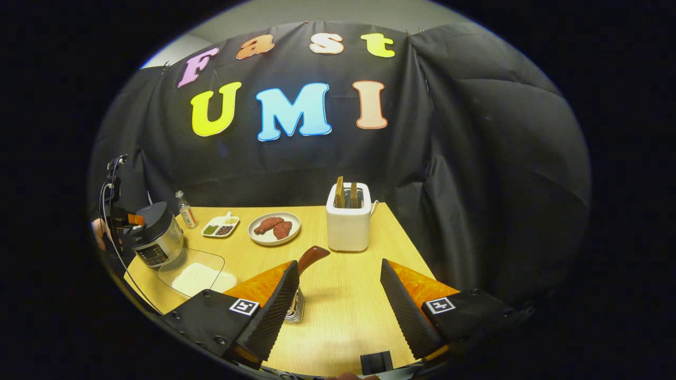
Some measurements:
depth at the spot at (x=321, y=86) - 673 millimetres
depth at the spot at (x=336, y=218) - 437 millimetres
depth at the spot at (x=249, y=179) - 779 millimetres
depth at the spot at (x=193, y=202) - 742 millimetres
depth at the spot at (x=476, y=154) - 545 millimetres
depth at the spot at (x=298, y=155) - 784 millimetres
